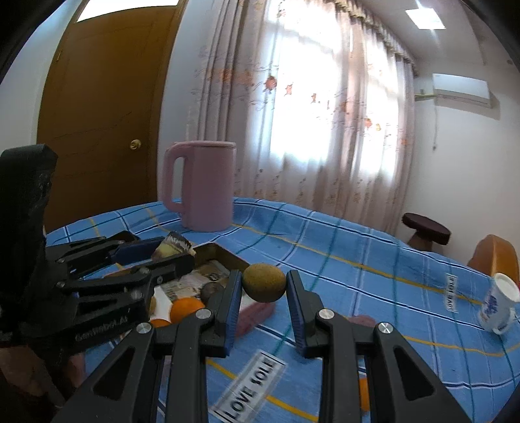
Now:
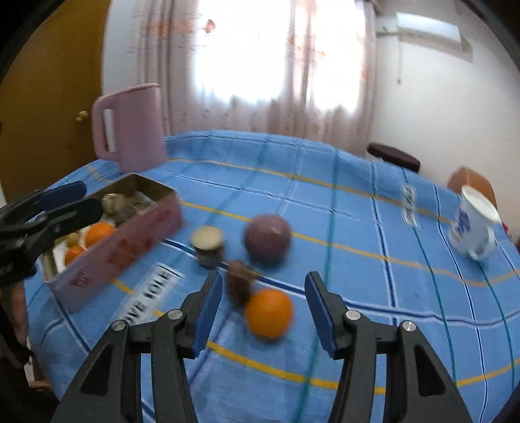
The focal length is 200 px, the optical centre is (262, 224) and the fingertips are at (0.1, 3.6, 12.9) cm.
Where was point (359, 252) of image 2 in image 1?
[415, 340]
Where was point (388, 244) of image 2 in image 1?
[435, 330]
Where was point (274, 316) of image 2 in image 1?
[364, 396]
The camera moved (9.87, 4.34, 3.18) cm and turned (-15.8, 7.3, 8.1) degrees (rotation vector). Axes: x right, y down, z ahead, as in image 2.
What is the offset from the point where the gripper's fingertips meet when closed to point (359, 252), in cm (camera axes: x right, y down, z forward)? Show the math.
Same point in image 1: (415, 340)
Lens distortion: too large to triangulate
Depth by eye ≈ 22.1 cm
Right of the camera ≈ 11.8 cm
Down from the camera ≈ 3.5 cm
From the fingertips = (right, down, depth) - fingertips = (11.8, 3.5, 22.1) - (0.1, 3.6, 12.9) = (11.7, -0.1, 9.2) cm
If I closed now, would that point be between the fingertips? no
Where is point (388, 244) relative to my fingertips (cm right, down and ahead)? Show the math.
Same point in image 1: (435, 330)
Lens distortion: too large to triangulate
Depth by eye ≈ 23.4 cm
Right of the camera ≈ 17.3 cm
Down from the camera ≈ 2.8 cm
From the fingertips = (right, down, depth) - fingertips = (17.3, 2.8, 23.4) - (0.1, 3.6, 12.9) = (17.2, -0.8, 10.5) cm
If I closed now, would that point be between the fingertips? no
